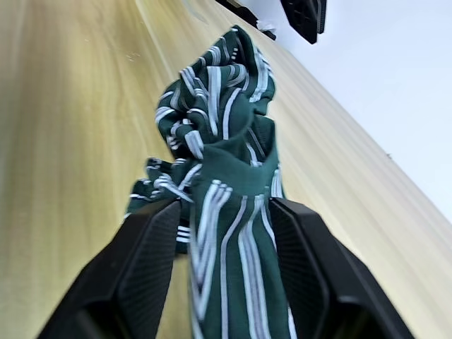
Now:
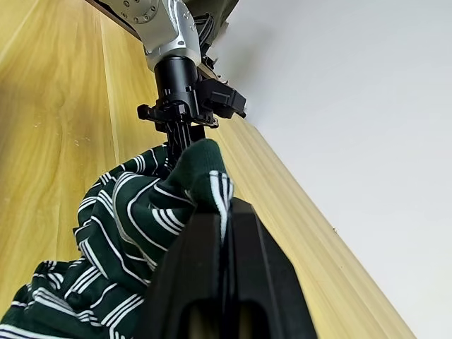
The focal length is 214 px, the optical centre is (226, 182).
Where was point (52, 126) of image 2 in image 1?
[101, 40]
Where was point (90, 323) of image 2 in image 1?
moved
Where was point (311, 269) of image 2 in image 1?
[374, 188]
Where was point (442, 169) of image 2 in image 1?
out of view
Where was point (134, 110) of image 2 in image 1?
[168, 26]
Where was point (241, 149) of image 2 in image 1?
[282, 72]
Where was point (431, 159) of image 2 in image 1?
out of view
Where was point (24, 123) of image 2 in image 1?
[74, 36]
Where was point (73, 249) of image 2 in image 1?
[163, 156]
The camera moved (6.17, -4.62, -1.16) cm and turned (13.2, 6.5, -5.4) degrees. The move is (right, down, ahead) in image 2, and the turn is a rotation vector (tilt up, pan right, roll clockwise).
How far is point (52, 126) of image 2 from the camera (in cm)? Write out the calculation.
Same point in image 1: (101, 40)
Lens distortion: small
Without the rotation = (101, 40) rotated by (-13.2, -6.5, 5.4) degrees = (96, 85)
Shift in x = 96 − 52 = 44 px
Pixels from centre = 96 − 226 = -130 px
Depth = (focal length × move right − pixels from centre × move ahead) / shift = (214 × 6.17 − (-130) × (-1.16)) / 44 = (1320.38 − 150.8) / 44 = 1169.58 / 44 = 26.6 cm
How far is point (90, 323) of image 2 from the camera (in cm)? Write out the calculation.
Same point in image 1: it moved, so can't triangulate
Estimated depth ≈ 15.2 cm
